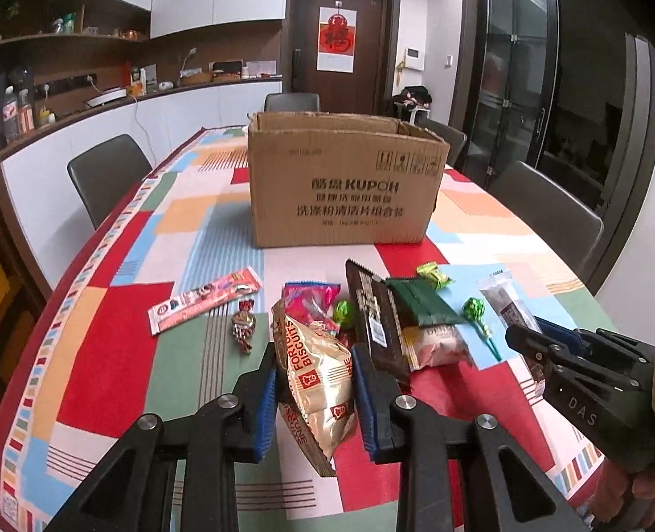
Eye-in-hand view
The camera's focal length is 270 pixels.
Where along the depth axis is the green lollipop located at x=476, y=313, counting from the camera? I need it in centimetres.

25.5 centimetres

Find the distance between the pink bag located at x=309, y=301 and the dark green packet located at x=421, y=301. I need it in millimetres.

107 millimetres

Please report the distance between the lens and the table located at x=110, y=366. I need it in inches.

7.2 inches

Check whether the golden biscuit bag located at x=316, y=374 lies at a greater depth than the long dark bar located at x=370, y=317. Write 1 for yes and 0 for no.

0

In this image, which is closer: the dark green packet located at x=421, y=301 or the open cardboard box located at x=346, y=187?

the dark green packet

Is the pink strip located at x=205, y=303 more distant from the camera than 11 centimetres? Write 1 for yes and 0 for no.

1

